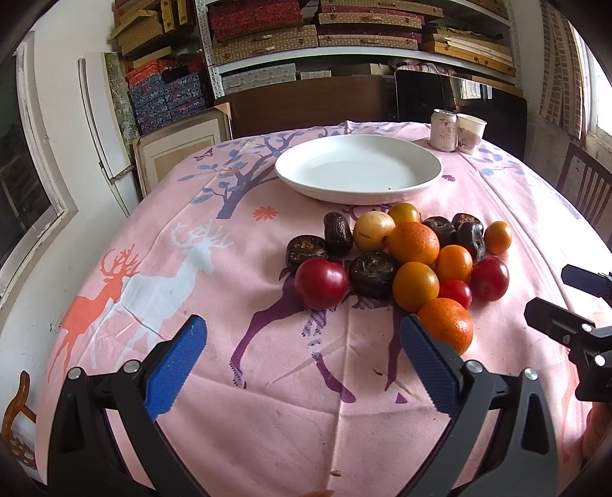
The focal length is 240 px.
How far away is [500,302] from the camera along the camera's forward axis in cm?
15.4

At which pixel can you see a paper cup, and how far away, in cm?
(470, 133), 36.4 cm

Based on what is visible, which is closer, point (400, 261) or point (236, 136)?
point (400, 261)

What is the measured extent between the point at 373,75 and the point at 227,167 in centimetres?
101.0

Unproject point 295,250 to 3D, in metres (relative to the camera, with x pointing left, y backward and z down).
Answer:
(0.006, -0.215, -0.001)

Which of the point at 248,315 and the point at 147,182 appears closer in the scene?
the point at 248,315

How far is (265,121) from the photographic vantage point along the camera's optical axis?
3.540 ft

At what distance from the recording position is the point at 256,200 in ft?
1.083

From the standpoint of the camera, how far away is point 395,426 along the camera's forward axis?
0.108 meters

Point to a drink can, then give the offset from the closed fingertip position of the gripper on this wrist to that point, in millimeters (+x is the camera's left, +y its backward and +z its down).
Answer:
(443,129), offset (-304, -256, -297)

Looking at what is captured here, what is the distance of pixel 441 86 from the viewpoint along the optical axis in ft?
2.662

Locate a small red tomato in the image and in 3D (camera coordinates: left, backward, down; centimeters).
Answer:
(454, 292), at (-11.7, -15.1, 3.1)

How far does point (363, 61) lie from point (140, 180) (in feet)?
4.837

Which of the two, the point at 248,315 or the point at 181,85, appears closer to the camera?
the point at 248,315

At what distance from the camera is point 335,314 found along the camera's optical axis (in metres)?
0.182

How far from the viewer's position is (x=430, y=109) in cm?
90.3

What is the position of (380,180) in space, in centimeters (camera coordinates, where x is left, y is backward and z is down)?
(-11.6, -32.3, -10.7)

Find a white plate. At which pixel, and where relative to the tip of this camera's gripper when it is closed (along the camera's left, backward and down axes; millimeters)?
(357, 168), offset (-92, -233, -173)

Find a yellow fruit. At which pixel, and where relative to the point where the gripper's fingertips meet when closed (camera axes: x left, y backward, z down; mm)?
(373, 230), offset (-63, -70, -54)

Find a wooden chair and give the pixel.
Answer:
(585,187)

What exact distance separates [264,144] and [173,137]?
0.894 m

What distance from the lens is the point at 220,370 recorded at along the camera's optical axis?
15.4 centimetres

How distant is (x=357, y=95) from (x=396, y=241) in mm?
1140
